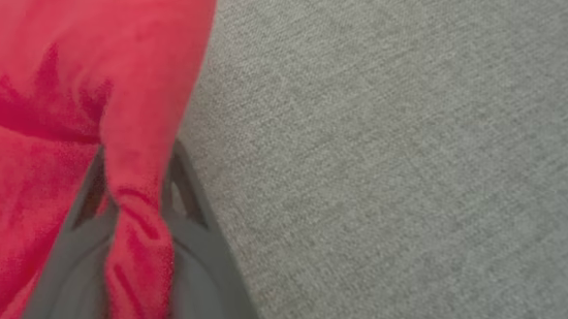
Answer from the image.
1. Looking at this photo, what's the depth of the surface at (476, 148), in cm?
14 centimeters
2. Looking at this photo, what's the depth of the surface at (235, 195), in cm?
14 centimeters
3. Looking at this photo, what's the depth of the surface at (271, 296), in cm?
12 centimeters
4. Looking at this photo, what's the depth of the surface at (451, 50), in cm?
16 centimeters
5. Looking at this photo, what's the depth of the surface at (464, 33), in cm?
17 centimeters
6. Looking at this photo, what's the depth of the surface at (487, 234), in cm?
13 centimeters
